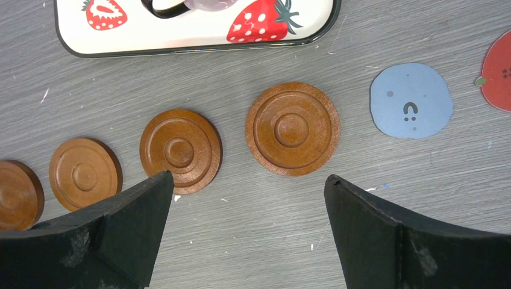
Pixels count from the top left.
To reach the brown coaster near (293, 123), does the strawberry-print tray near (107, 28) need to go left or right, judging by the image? Right.
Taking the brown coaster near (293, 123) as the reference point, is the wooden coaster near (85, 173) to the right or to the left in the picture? Left.
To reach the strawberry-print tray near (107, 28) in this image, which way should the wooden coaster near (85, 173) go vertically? Up.
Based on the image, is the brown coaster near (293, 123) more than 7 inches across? No.
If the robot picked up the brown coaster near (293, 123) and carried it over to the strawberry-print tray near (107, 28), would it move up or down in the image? Up.
